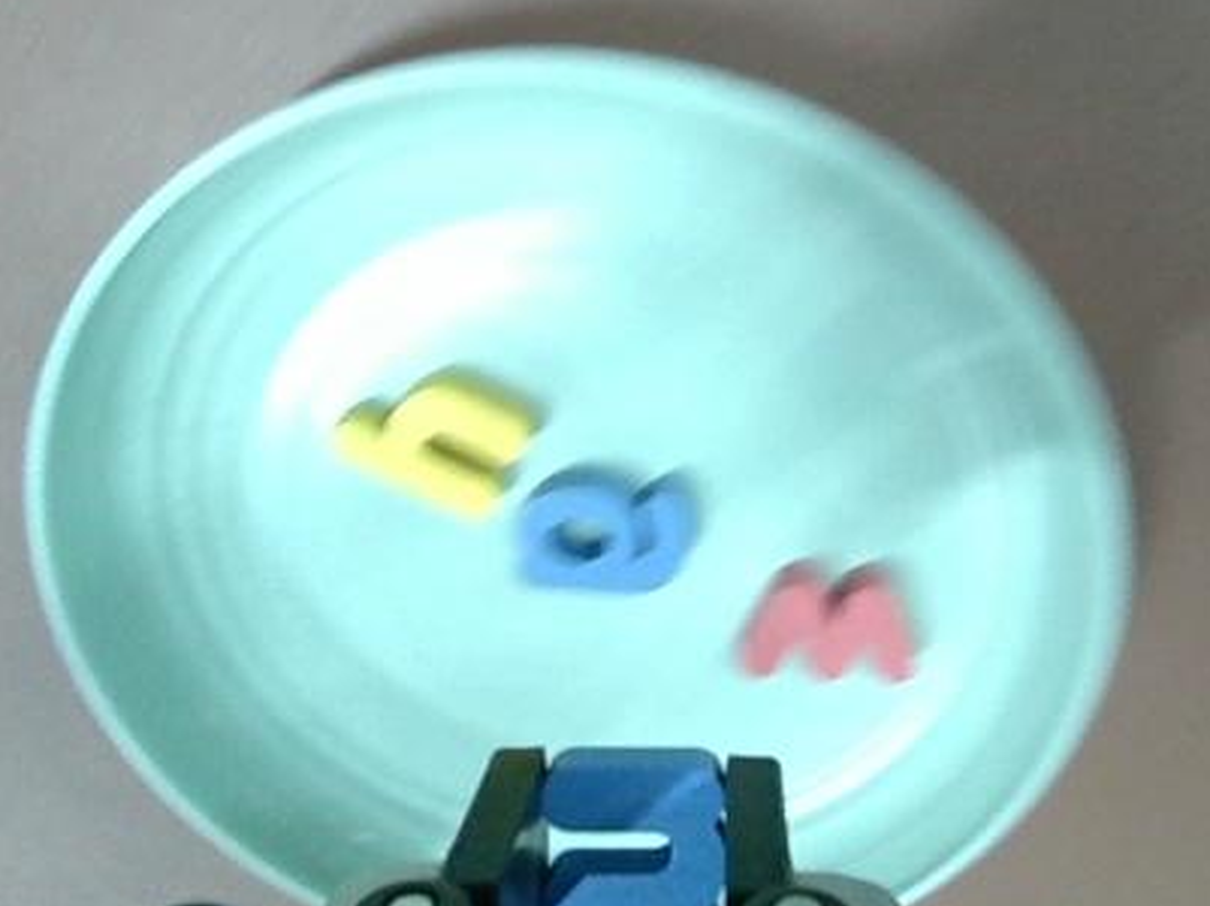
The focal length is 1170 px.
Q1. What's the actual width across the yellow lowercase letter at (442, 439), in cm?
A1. Roughly 2.8 cm.

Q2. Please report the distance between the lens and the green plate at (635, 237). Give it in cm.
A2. Looks like 20.3 cm.

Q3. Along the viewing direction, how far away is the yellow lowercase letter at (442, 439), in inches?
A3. It's roughly 8.7 in from the lens.

